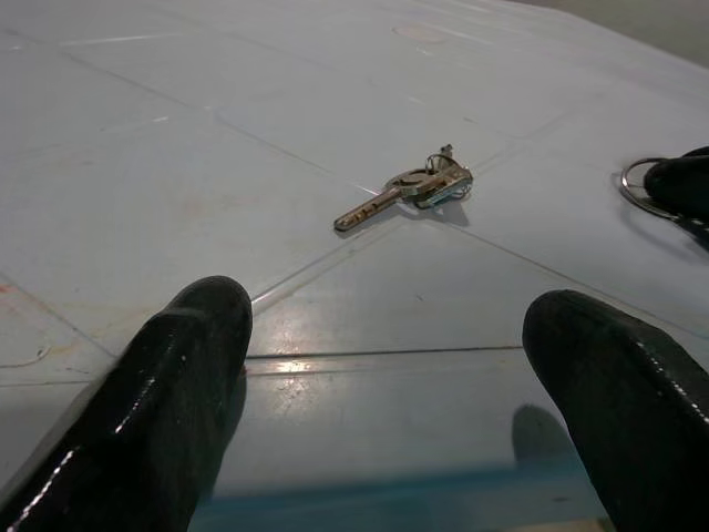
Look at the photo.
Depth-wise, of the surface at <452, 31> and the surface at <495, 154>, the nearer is the surface at <495, 154>.
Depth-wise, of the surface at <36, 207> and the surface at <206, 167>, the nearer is the surface at <36, 207>.
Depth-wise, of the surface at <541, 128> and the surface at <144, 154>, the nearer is the surface at <144, 154>.
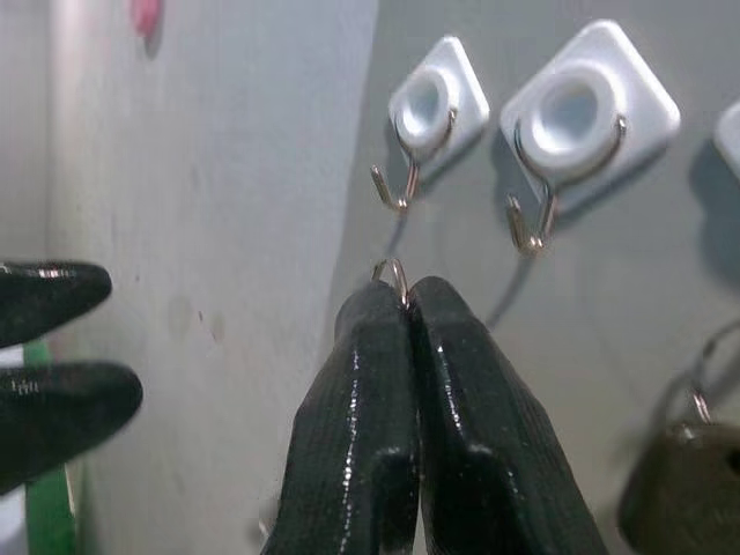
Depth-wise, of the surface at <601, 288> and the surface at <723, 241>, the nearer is the surface at <723, 241>.
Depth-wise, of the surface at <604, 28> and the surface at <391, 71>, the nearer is the surface at <604, 28>.
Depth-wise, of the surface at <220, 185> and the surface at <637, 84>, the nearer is the surface at <637, 84>.
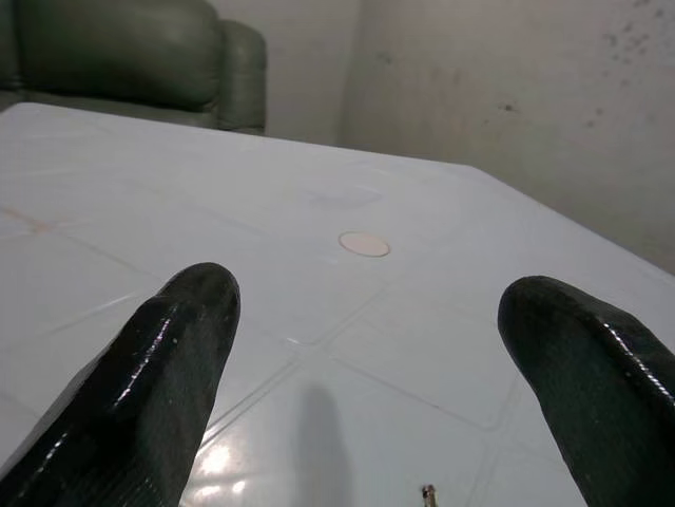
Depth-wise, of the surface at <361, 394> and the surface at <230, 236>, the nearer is the surface at <361, 394>.
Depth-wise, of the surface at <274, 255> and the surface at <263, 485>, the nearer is the surface at <263, 485>.
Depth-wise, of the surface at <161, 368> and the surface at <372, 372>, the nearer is the surface at <161, 368>.
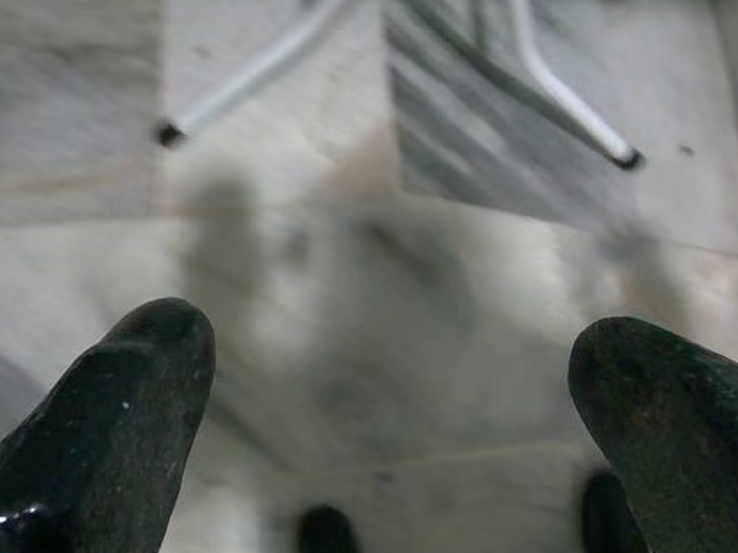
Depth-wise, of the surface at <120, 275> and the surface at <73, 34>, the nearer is the surface at <120, 275>.
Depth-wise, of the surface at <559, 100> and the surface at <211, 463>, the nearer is the surface at <211, 463>.
